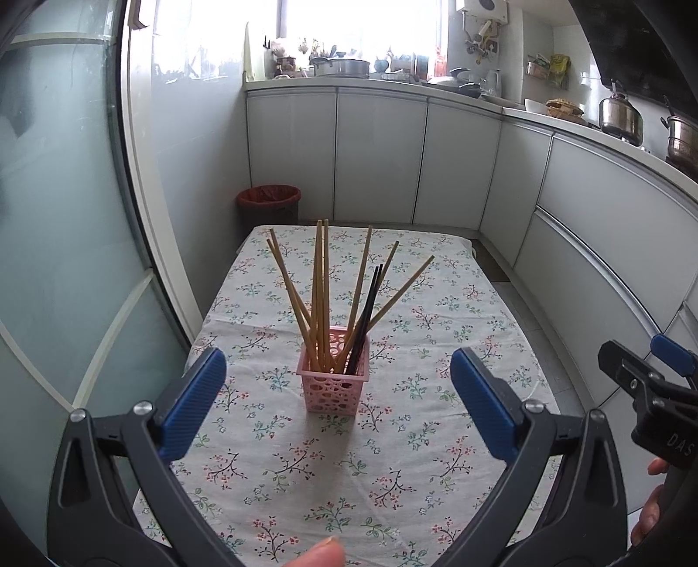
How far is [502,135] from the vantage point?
3.256ft

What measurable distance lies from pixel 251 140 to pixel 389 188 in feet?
2.209

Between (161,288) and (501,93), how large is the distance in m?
1.965

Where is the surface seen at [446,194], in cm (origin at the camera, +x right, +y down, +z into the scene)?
(53.9, -39.7, 121.3)

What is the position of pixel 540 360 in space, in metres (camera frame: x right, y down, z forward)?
(0.726, 0.305, 0.720)

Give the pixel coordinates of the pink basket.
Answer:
[334,371]

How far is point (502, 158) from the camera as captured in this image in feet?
3.369

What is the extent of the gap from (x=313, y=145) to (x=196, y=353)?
3.234ft

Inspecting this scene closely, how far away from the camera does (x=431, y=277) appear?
57.1 centimetres

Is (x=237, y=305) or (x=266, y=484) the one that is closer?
(x=266, y=484)

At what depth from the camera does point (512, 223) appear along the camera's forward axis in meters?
1.008

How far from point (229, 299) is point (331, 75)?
100.5 centimetres

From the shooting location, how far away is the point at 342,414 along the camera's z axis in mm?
323

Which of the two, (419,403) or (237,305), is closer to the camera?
(419,403)

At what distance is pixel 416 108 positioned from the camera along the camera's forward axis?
0.968 metres

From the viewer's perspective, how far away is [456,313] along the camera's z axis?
0.484 m

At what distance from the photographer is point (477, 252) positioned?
1.289 metres

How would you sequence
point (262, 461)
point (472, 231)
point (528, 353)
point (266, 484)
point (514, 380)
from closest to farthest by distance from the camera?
1. point (266, 484)
2. point (262, 461)
3. point (514, 380)
4. point (528, 353)
5. point (472, 231)
